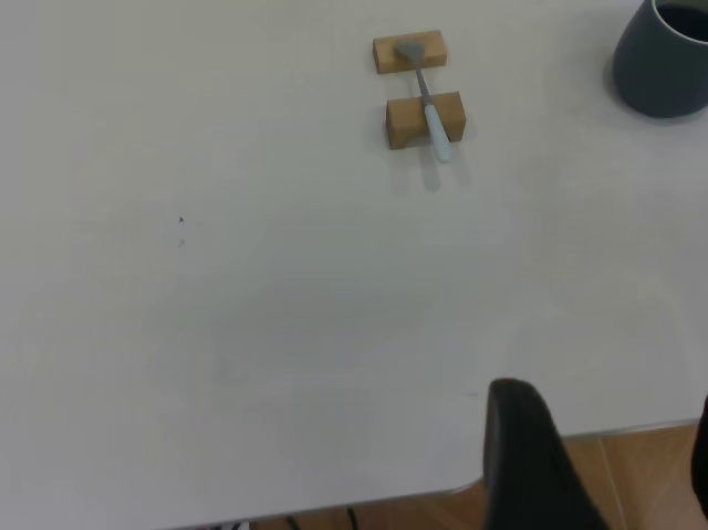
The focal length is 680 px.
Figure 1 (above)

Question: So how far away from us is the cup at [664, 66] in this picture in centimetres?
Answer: 51.6

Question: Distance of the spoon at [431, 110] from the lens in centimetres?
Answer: 54.0

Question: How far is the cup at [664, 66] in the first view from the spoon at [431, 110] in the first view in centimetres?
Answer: 17.7

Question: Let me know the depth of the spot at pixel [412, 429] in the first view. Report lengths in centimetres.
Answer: 46.1

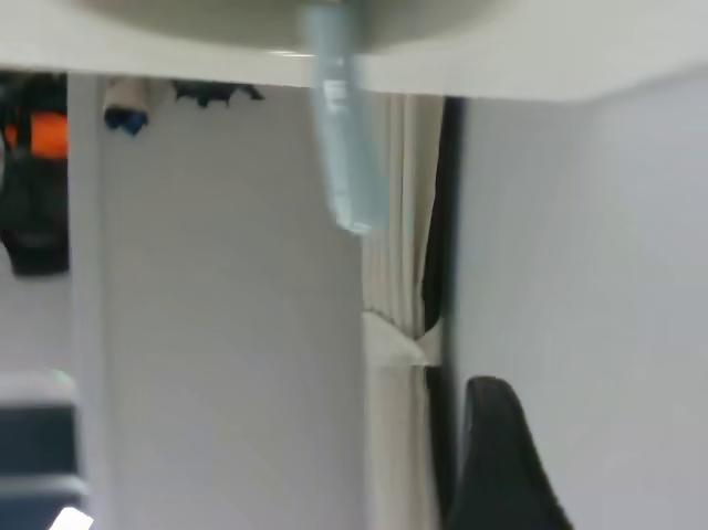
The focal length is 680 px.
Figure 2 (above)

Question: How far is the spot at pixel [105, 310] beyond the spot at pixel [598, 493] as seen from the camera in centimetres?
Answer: 83.3

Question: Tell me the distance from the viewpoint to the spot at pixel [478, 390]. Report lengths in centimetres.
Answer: 11.8

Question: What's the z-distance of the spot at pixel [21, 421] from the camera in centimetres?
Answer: 399.2

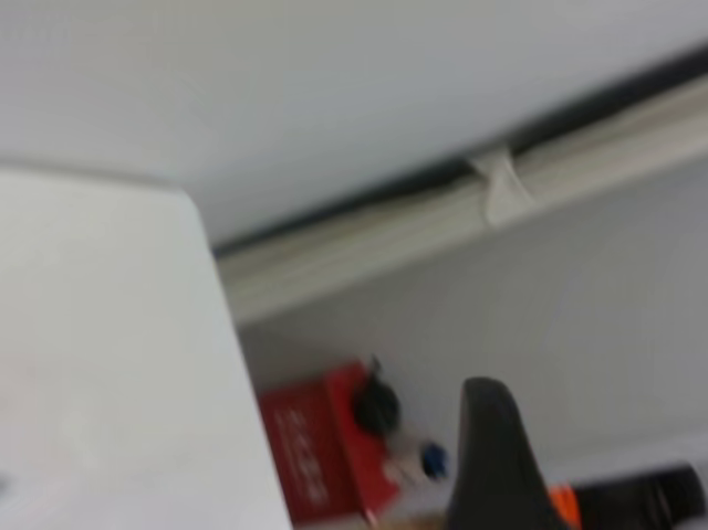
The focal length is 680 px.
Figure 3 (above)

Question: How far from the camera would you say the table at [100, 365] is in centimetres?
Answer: 75.7

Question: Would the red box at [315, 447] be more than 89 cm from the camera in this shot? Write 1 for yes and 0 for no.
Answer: 1

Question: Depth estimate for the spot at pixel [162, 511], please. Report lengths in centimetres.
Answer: 77.6

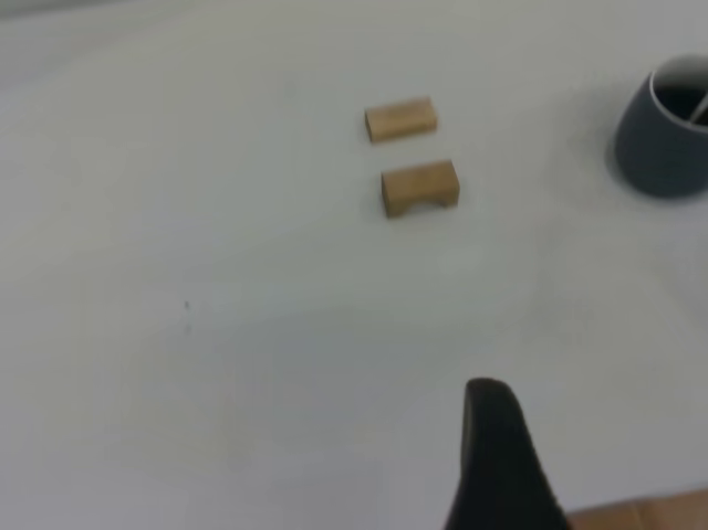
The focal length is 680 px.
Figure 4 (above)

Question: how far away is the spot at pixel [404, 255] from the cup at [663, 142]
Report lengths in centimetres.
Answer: 21.7

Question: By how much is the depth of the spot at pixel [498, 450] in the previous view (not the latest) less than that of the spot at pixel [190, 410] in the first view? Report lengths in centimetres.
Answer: 37.0

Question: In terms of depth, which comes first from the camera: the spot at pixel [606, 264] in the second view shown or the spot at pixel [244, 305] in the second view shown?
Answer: spot at pixel [606, 264] in the second view shown

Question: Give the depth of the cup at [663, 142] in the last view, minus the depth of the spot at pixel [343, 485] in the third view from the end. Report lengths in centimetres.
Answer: -102.6

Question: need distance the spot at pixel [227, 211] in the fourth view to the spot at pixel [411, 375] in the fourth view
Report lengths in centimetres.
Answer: 21.6

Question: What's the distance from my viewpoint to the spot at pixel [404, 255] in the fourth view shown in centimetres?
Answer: 55.7

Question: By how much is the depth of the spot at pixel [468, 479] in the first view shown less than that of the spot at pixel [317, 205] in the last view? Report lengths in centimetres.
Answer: 13.8

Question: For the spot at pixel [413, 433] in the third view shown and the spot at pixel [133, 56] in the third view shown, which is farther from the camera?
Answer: spot at pixel [413, 433] in the third view shown

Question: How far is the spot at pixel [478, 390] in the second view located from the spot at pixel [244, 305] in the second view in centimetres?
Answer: 143.5

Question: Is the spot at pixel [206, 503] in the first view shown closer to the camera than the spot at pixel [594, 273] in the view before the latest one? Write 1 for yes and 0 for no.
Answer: 1

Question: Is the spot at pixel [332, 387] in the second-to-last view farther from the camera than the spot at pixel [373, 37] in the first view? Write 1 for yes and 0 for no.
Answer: 1

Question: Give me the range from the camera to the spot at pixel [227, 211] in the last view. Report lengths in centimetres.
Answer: 58.6

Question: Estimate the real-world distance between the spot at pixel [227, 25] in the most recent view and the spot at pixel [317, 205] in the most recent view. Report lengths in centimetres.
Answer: 24.4

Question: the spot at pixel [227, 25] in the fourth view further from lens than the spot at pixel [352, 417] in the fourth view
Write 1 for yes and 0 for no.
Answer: 1

